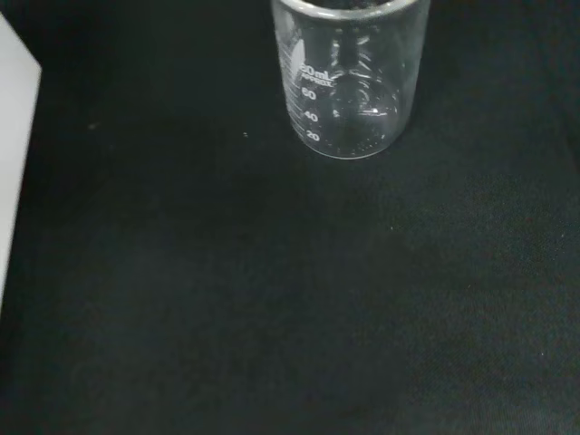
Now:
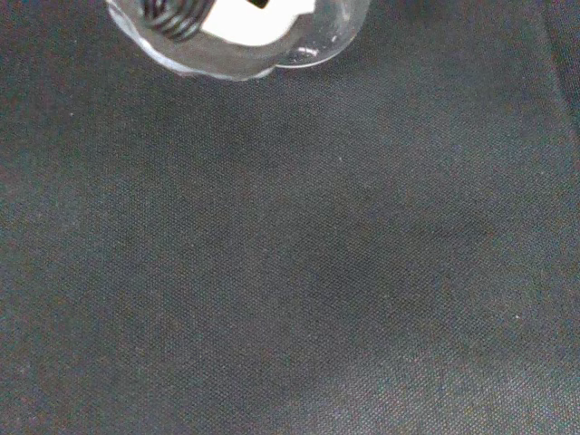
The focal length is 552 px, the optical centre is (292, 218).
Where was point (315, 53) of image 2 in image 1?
[369, 147]
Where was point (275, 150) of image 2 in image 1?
[340, 223]
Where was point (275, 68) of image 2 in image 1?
[338, 160]
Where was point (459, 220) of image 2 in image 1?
[491, 276]
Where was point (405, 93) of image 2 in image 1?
[444, 175]
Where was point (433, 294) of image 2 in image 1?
[471, 337]
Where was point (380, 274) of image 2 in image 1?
[426, 320]
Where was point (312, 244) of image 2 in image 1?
[370, 296]
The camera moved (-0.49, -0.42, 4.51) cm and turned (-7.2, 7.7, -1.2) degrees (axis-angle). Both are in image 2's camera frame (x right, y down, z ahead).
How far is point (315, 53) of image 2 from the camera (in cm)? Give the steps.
Same point in image 1: (369, 147)
Lens distortion: small
Without the rotation = (369, 147) rotated by (7.2, -7.7, 1.2) degrees = (297, 77)
Disparity in y = 77 − 53 = 24 px
Pixels from centre = 77 − 218 = -141 px
Depth = (focal length × move down − pixels from centre × move ahead) ÷ disparity = (552 × (-0.42) − (-141) × 4.51) ÷ 24 = (-231.84 − (-635.91)) ÷ 24 = 404.07 ÷ 24 = 16.8 cm
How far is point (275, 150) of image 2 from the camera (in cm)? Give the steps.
Same point in image 1: (340, 223)
Lens distortion: small
Without the rotation = (340, 223) rotated by (7.2, -7.7, 1.2) degrees = (266, 154)
Disparity in x = 266 − 275 = -9 px, too small to triangulate
Depth by eye ≈ 16.5 cm
